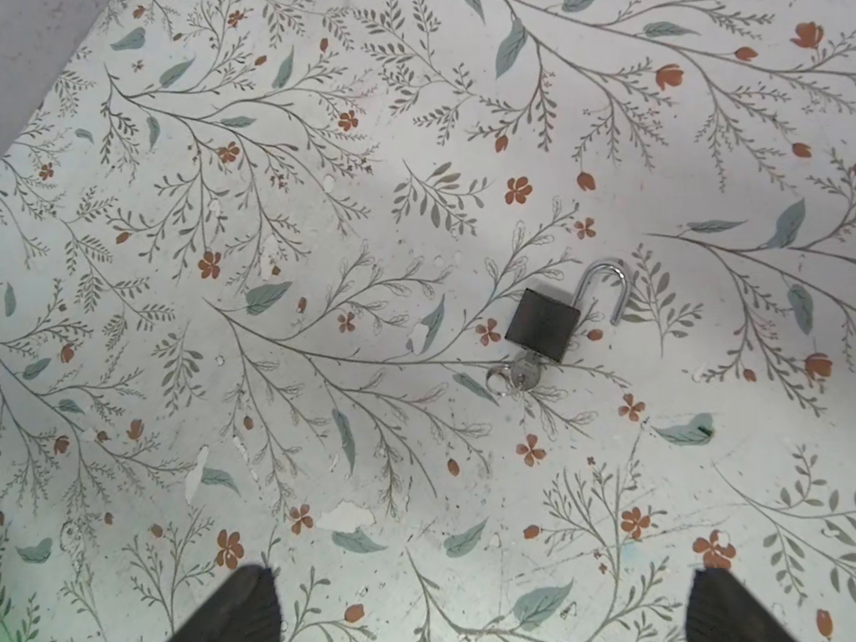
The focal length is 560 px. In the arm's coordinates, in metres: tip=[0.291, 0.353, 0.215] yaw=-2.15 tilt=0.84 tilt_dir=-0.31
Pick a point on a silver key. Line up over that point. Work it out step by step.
Silver key: pixel (516, 375)
Going straight down, the gripper lands at: (592, 527)
Gap right in the image ≈ -0.033 m
Gap up in the image ≈ 0.069 m
Image right, in the arm's axes = (cos(yaw), sin(yaw)) = (cos(-2.15), sin(-2.15)) = (-0.547, -0.837)
Image up, in the arm's axes = (-sin(yaw), cos(yaw)) = (0.837, -0.547)
Move = gap right * image right + gap up * image up = -0.033 * (-0.547, -0.837) + 0.069 * (0.837, -0.547) = (0.076, -0.010) m
New position = tip + move = (0.291, 0.353) + (0.076, -0.010) = (0.367, 0.343) m
Length of the move = sqrt(0.076^2 + (-0.010)^2) = 0.077 m
Lined up before the move (within 0.02 m)? 0.077 >= 0.02, so no
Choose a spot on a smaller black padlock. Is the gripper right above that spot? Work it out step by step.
Smaller black padlock: pixel (542, 321)
Going straight down, the gripper lands at: (592, 527)
Gap right in the image ≈ -0.018 m
Gap up in the image ≈ 0.093 m
Image right, in the arm's axes = (cos(yaw), sin(yaw)) = (cos(-2.15), sin(-2.15)) = (-0.547, -0.837)
Image up, in the arm's axes = (-sin(yaw), cos(yaw)) = (0.837, -0.547)
Move = gap right * image right + gap up * image up = -0.018 * (-0.547, -0.837) + 0.093 * (0.837, -0.547) = (0.088, -0.036) m
New position = tip + move = (0.291, 0.353) + (0.088, -0.036) = (0.379, 0.317) m
Length of the move = sqrt(0.088^2 + (-0.036)^2) = 0.095 m
Lined up (within 0.02 m)? 0.095 >= 0.02, so no
